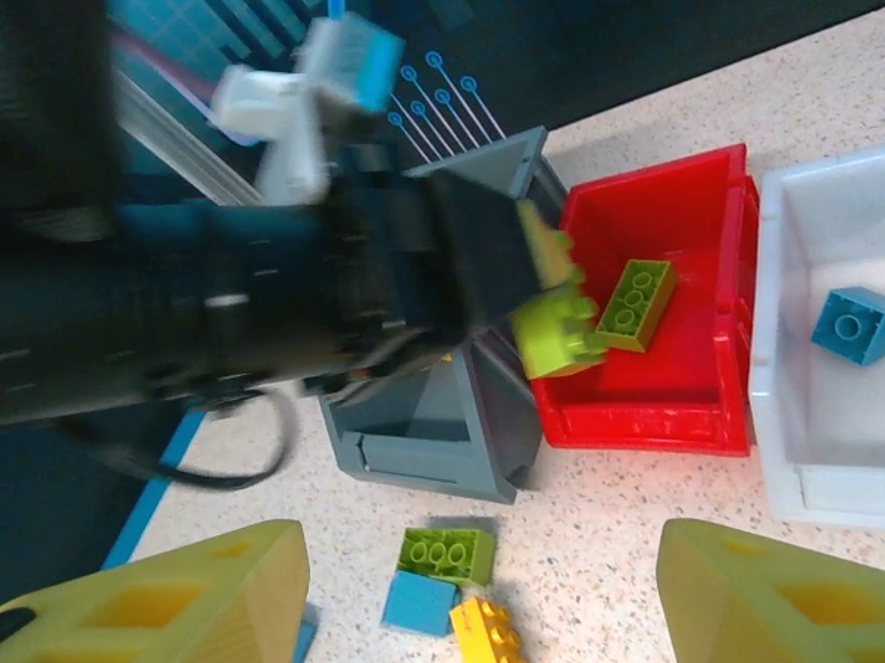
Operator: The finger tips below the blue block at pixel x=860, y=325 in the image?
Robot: yes
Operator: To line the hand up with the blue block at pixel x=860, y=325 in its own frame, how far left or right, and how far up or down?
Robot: right: 7.8 inches, down: 2.1 inches
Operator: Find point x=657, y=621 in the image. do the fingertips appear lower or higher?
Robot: higher
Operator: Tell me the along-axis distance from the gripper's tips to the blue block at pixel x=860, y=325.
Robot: 7.9 inches
